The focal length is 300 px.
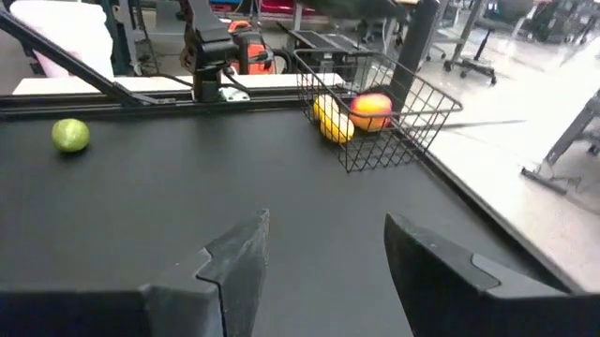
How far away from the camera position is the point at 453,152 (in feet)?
7.67

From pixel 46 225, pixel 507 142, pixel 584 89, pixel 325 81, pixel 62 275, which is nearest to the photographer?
pixel 62 275

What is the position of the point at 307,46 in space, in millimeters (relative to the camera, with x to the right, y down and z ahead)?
(34, -907, 2227)

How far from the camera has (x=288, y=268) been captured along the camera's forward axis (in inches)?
14.29

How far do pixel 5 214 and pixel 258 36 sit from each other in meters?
1.98

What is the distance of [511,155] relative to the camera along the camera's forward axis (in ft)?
7.96

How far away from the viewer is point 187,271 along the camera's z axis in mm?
63

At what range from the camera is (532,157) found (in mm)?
2441

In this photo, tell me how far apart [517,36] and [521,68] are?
25.58 inches

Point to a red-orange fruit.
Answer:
(372, 110)

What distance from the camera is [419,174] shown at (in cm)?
54.8

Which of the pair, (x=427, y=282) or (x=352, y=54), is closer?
(x=427, y=282)

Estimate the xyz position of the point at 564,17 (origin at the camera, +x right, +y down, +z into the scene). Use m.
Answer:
(3.587, -2.091, 4.134)

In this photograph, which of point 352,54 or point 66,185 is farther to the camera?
point 352,54

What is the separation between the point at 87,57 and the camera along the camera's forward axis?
1.86m

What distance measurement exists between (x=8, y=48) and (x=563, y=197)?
4.29 m

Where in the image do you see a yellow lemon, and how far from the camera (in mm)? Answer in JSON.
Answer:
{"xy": [327, 119], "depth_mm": 582}

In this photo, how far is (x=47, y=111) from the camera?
1.719ft

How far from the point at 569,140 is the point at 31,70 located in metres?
4.10
